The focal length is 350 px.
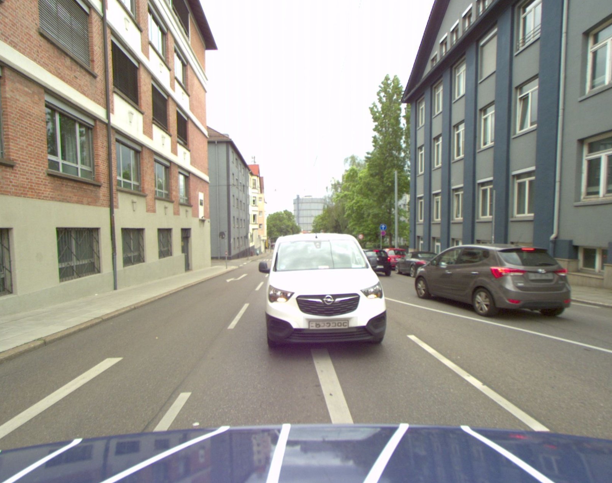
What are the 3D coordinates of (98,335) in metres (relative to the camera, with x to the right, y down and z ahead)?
(-4.37, 1.97, 6.98)

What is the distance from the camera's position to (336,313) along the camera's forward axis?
182 inches

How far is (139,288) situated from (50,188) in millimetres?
5982

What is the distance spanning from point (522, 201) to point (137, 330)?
17478 mm

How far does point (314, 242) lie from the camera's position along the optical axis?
664 cm

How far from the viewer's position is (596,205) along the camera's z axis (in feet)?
40.6

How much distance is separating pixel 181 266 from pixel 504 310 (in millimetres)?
17725

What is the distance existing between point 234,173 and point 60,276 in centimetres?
3384

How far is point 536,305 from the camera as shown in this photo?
6.40 m

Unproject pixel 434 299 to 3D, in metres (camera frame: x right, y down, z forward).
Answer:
(3.40, 1.55, 9.51)

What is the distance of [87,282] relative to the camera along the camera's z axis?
10.8 meters

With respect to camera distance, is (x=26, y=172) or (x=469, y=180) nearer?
(x=26, y=172)

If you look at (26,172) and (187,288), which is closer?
(26,172)

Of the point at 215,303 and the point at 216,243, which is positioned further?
the point at 216,243

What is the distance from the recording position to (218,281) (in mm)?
17941

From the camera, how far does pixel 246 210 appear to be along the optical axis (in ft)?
177

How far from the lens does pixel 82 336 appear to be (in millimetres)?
6843

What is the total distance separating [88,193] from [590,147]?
17.5m

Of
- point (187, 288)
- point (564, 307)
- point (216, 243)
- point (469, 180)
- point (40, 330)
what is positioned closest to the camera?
point (564, 307)

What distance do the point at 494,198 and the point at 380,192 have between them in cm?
2249

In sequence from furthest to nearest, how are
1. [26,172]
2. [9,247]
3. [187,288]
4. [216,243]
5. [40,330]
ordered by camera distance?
[216,243] → [187,288] → [26,172] → [9,247] → [40,330]

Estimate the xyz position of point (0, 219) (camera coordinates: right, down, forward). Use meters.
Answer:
(-6.93, -0.49, 7.49)

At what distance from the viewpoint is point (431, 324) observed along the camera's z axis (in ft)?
24.1
